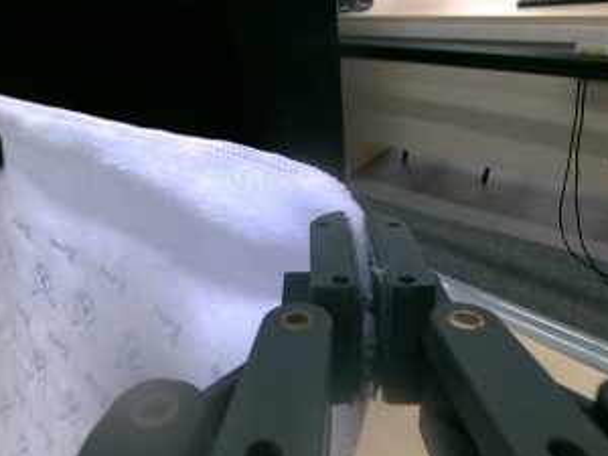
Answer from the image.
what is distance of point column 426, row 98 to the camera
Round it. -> 1.5 m
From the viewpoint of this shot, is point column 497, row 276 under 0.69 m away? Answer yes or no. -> No
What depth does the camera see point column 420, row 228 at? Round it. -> 1.7 m
